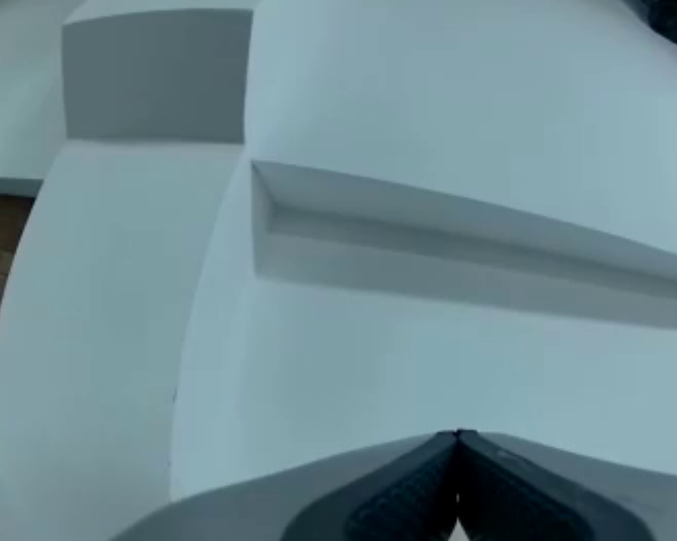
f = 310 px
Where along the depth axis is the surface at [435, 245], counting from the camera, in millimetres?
Somewhere near 616 millimetres.
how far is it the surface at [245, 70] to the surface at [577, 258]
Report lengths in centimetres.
74.7 centimetres or so.
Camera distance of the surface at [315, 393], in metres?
I'd say 0.541 metres.
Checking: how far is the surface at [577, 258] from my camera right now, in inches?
Estimated at 22.5 inches.
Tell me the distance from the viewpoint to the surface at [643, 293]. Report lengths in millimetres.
It's about 552 millimetres away.
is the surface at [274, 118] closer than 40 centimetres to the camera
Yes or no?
No.
